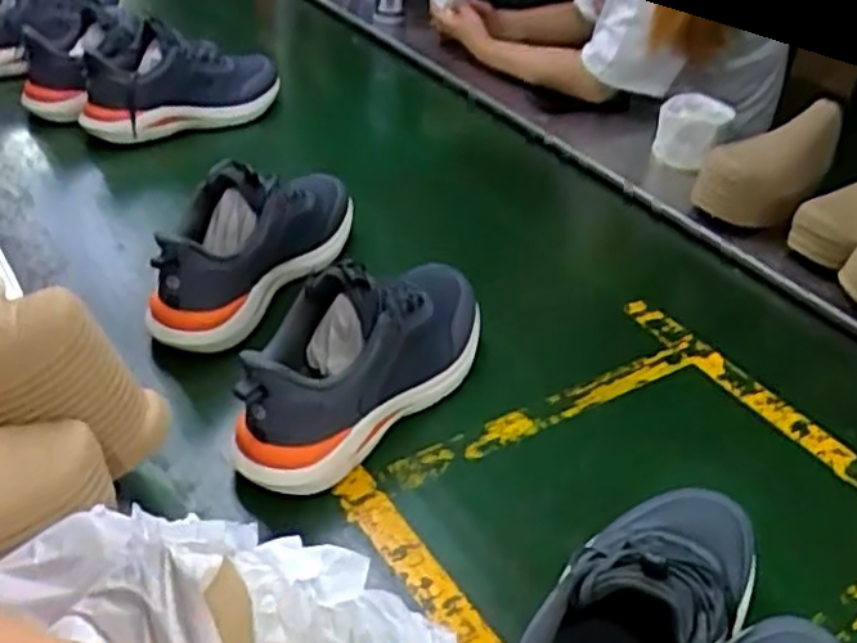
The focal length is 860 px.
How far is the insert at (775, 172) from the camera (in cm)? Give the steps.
Opposite edges: (691, 200), (841, 130)
Actual size parallel to the image plane ≈ 23.0 cm
Size in the image = √((841 - 691)² + (200 - 130)²) = 166 px
Depth = focal length × actual size / size in the image = 860 × 23.0 / 166 = 119.2 cm
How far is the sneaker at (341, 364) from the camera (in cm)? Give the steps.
Opposite edges: (234, 466), (468, 280)
Actual size parallel to the image plane ≈ 28.5 cm
Size in the image = √((468 - 234)² + (466 - 280)²) = 299 px
Depth = focal length × actual size / size in the image = 860 × 28.5 / 299 = 82.0 cm
